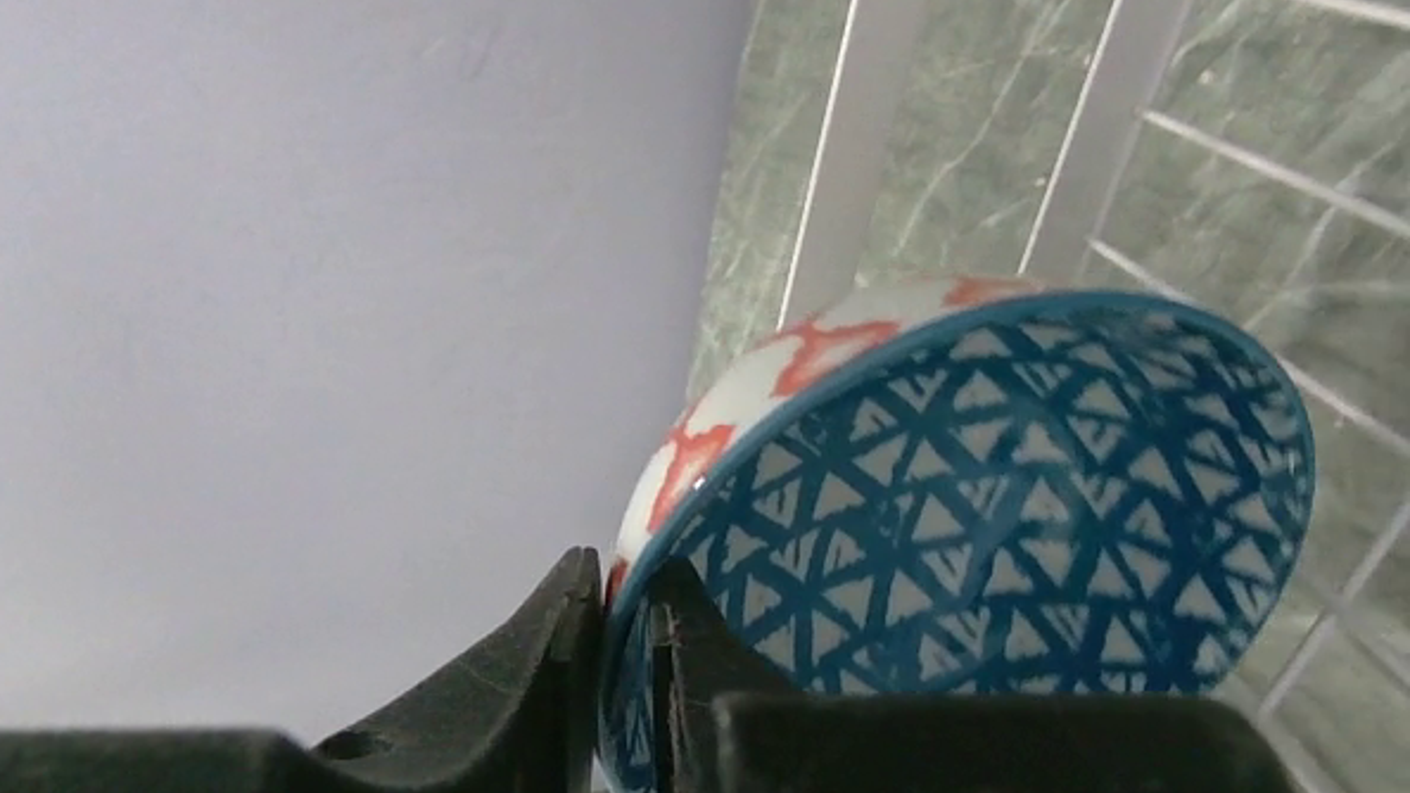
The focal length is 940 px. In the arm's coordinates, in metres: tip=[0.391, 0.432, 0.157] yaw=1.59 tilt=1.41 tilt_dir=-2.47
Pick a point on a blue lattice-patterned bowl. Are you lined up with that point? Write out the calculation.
Blue lattice-patterned bowl: pixel (960, 485)
Spot straight below the gripper: (1181, 550)
Error right in the picture ~ -0.014 m
Error up in the picture ~ 0.012 m
Picture right, in the arm's axes = (cos(yaw), sin(yaw)) = (cos(1.59), sin(1.59)) = (-0.019, 1.000)
Picture up, in the arm's axes = (-sin(yaw), cos(yaw)) = (-1.000, -0.019)
Move = error right * picture right + error up * picture up = -0.014 * (-0.019, 1.000) + 0.012 * (-1.000, -0.019) = (-0.012, -0.014) m
Target = tip + move = (0.391, 0.432) + (-0.012, -0.014) = (0.379, 0.418) m
Length of the move = sqrt((-0.012)**2 + (-0.014)**2) = 0.018 m
Lined up (within 0.02 m)? 0.018 < 0.02, so yes
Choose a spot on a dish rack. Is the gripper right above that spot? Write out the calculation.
Dish rack: pixel (1328, 670)
Spot straight below the gripper: (1181, 550)
Error right in the picture ~ -0.008 m (measured in the arm's xy plane; from this camera angle, the point appears right of the landing spot)
Error up in the picture ~ -0.027 m
Picture right, in the arm's axes = (cos(yaw), sin(yaw)) = (cos(1.59), sin(1.59)) = (-0.019, 1.000)
Picture up, in the arm's axes = (-sin(yaw), cos(yaw)) = (-1.000, -0.019)
Move = error right * picture right + error up * picture up = -0.008 * (-0.019, 1.000) + (-0.027) * (-1.000, -0.019) = (0.027, -0.007) m
Target = tip + move = (0.391, 0.432) + (0.027, -0.007) = (0.418, 0.425) m
Length of the move = sqrt(0.027**2 + (-0.007)**2) = 0.028 m
Lined up (within 0.02 m)? 0.028 >= 0.02, so no
